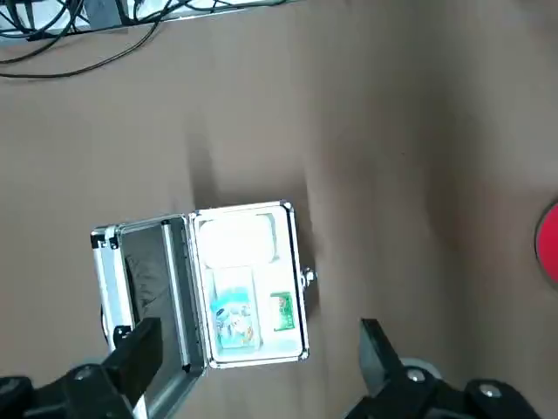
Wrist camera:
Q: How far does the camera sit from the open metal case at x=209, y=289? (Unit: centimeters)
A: The camera is 54.7 cm from the open metal case at x=209, y=289.
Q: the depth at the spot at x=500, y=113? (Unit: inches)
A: Roughly 24.2 in.
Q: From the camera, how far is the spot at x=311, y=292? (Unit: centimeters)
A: 64.2 cm or so.
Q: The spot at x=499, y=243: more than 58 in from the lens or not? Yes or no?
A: No.
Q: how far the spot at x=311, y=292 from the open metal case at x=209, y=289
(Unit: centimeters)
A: ~20.0 cm
